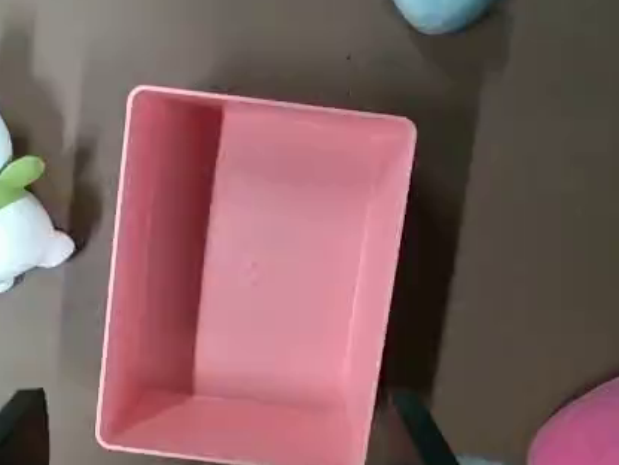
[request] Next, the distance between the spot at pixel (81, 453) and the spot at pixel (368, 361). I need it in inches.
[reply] roughly 13.0 in
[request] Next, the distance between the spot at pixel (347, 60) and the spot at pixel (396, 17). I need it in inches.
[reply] roughly 2.5 in
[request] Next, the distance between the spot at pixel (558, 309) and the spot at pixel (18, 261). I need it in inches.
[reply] roughly 21.0 in
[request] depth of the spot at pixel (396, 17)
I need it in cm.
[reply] It's 55.7 cm away.
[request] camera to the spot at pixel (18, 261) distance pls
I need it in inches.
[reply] Approximately 20.0 in.
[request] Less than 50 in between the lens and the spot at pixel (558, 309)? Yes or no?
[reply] yes
